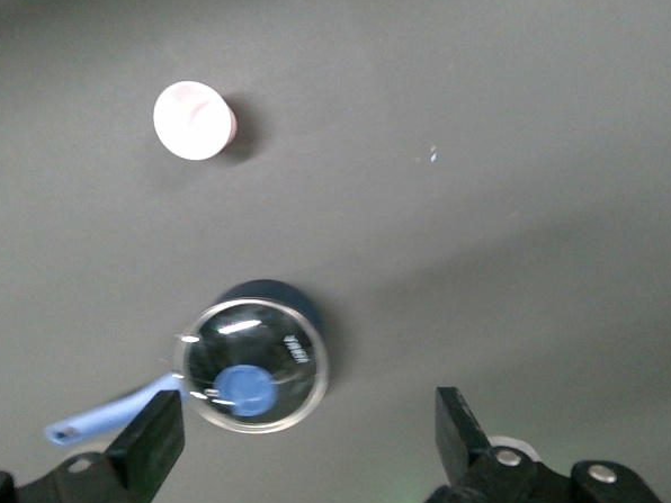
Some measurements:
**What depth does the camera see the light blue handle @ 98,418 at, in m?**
0.531m

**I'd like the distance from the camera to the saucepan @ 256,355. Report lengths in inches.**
19.6in

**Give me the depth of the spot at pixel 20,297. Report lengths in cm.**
57.0cm

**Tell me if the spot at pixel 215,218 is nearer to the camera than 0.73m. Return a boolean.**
True

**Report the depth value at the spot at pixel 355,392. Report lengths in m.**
0.606m

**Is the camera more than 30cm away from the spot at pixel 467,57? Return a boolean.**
True

